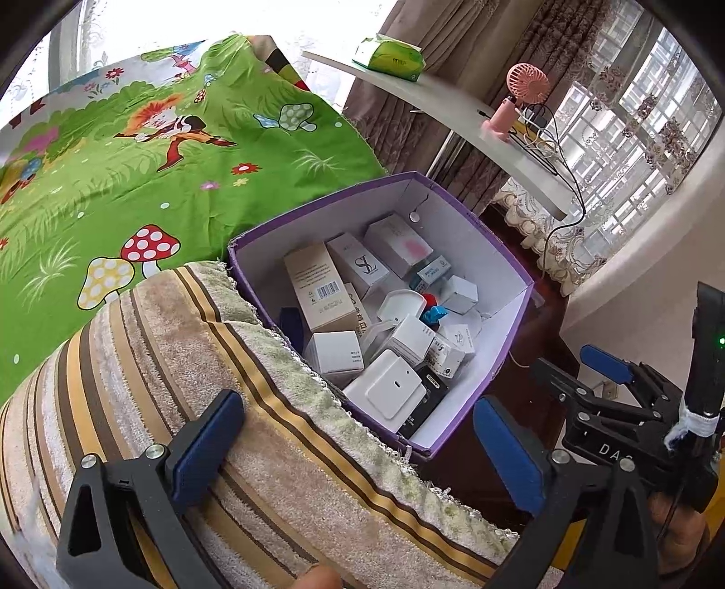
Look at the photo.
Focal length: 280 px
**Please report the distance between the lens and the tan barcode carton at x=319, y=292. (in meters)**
0.288 m

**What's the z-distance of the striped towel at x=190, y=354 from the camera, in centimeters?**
10.8 cm

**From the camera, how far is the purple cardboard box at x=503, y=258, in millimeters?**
358 mm

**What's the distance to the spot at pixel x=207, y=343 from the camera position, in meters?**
0.117 m

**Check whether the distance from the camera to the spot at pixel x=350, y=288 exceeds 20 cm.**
yes

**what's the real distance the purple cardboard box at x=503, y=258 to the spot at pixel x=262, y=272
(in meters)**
0.322 m

